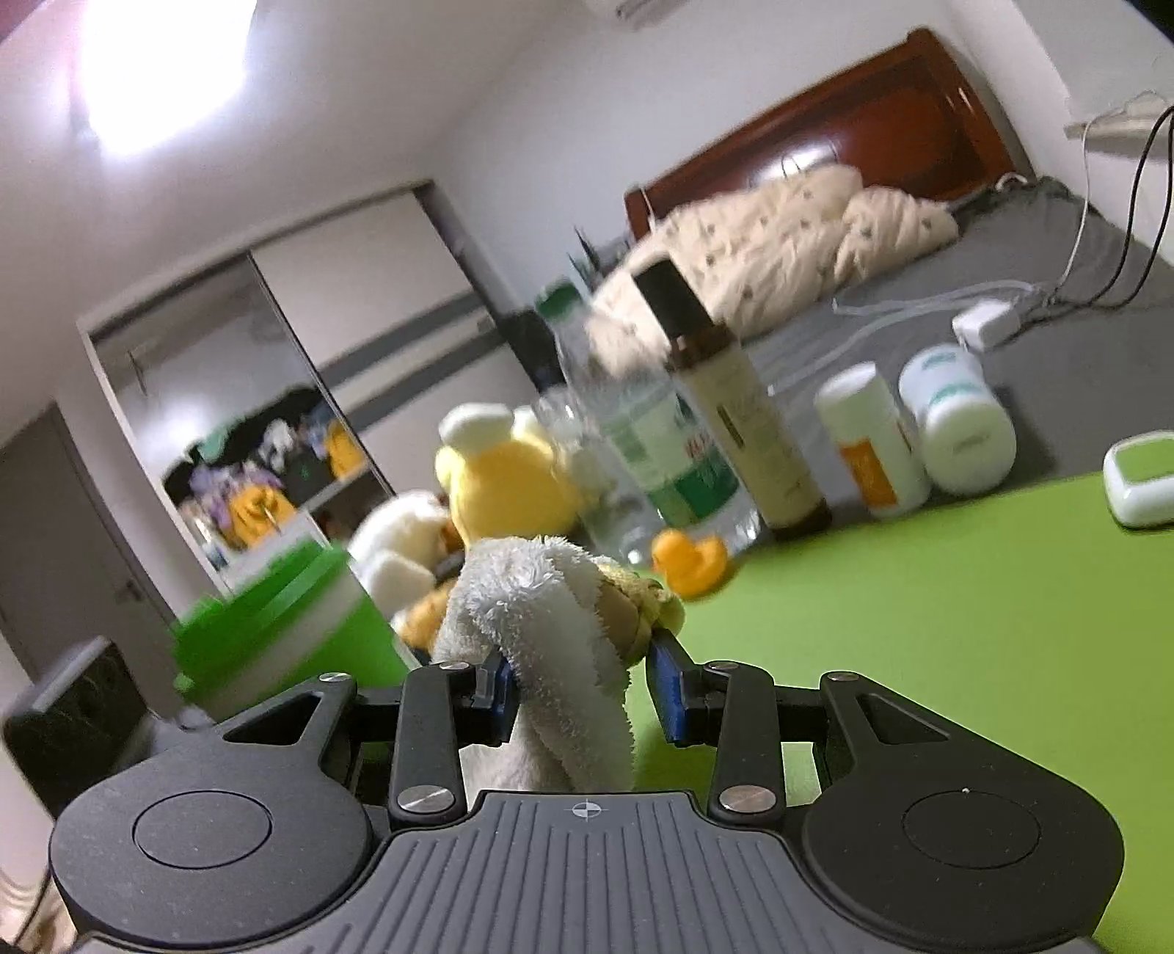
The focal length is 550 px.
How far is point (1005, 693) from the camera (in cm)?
14.3
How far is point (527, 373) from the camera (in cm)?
284.7
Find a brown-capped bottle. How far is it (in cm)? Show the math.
Pixel: (742, 412)
Edge pixels: (700, 417), (760, 379)
Apparent size = sqrt((760 - 700)**2 + (417 - 379)**2) = 71 px
Physical size ~ 4.3 cm
Distance from the camera = focal length * physical size / apparent size = 550 * 4.3 / 71 = 33.3 cm
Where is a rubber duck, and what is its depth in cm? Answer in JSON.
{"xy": [690, 562], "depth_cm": 34.2}
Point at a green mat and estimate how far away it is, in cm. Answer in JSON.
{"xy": [954, 632], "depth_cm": 18.5}
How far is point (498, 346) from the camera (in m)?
2.77
